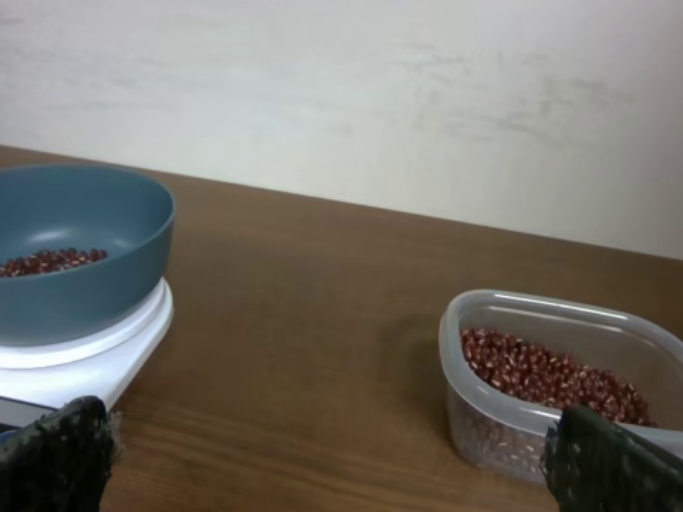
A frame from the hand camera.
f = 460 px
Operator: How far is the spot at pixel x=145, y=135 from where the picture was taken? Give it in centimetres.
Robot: About 63 cm.
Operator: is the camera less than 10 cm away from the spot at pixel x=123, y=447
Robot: No.
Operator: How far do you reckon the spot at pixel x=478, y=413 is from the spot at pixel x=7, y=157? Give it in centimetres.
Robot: About 70 cm.
